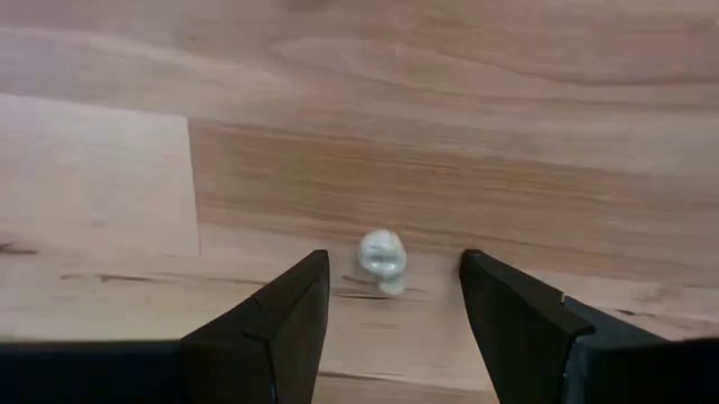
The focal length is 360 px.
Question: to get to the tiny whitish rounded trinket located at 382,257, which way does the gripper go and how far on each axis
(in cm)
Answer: left: 0.6, then up: 0.4, then back: 0.3

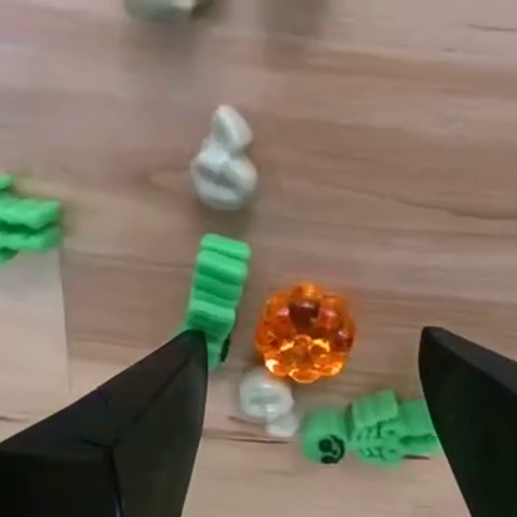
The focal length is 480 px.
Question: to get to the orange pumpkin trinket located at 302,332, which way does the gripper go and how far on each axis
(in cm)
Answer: left: 0.4, then up: 0.4, then back: 0.1

